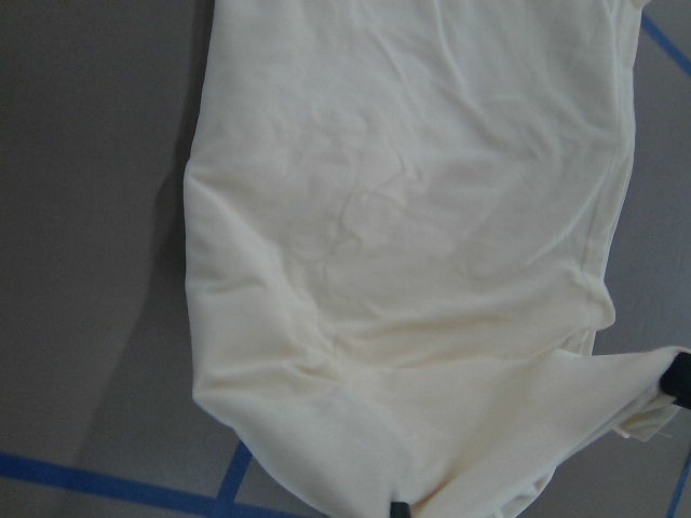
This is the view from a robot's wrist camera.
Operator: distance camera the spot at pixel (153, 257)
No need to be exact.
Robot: 0.24 metres
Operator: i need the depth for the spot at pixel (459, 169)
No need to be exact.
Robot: 0.30 metres
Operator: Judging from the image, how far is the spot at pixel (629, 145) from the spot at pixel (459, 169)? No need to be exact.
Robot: 0.14 metres
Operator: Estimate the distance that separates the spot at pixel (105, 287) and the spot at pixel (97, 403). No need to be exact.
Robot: 0.05 metres
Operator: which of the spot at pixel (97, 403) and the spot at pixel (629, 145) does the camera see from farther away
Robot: the spot at pixel (629, 145)
